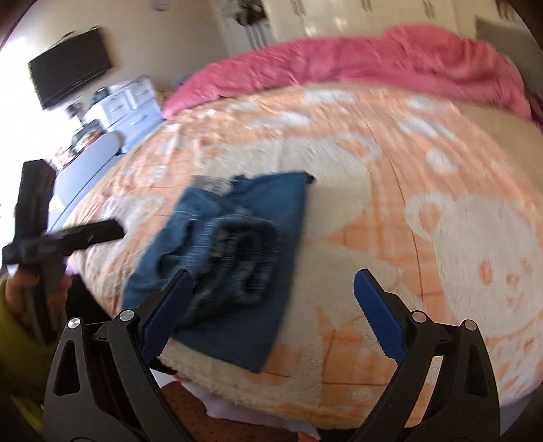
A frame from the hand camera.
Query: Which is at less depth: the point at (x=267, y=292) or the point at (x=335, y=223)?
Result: point at (x=267, y=292)
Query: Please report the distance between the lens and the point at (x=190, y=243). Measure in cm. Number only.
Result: 19.8
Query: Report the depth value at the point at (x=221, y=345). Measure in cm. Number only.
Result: 16.4
